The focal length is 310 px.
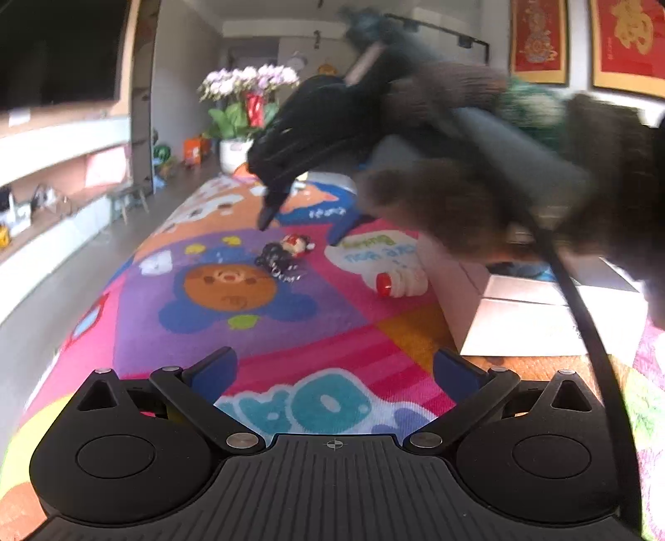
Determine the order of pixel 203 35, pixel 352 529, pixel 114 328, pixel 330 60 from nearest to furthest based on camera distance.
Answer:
pixel 352 529 → pixel 114 328 → pixel 203 35 → pixel 330 60

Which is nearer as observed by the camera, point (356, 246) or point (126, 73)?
point (356, 246)

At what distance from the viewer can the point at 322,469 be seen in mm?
51

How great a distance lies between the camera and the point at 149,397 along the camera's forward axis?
7.7 cm

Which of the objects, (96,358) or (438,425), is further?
(96,358)

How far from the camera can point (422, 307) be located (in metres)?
0.27

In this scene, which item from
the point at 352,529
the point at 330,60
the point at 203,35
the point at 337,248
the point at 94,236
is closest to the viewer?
the point at 352,529

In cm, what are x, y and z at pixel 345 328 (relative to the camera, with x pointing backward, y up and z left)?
(-23.6, -4.2, -1.0)

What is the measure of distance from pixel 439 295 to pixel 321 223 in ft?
0.65

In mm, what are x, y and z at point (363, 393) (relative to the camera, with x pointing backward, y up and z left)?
(-180, -72, -19)

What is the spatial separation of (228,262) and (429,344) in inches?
7.99

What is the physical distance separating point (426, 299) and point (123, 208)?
216.2 centimetres

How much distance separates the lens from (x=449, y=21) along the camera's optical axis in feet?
8.19

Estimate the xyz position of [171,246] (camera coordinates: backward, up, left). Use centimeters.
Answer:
(-31.0, 3.1, 17.8)

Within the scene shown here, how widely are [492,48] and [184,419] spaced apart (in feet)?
10.10

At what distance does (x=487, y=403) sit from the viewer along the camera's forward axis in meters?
0.07

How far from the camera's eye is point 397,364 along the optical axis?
0.20 meters

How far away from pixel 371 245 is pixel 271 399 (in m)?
0.26

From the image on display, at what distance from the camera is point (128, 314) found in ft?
0.67

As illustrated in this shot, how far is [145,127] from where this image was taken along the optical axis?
2128mm

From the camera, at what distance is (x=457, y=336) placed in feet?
0.72

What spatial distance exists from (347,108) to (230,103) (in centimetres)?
117.9

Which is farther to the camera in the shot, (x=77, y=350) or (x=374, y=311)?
(x=374, y=311)
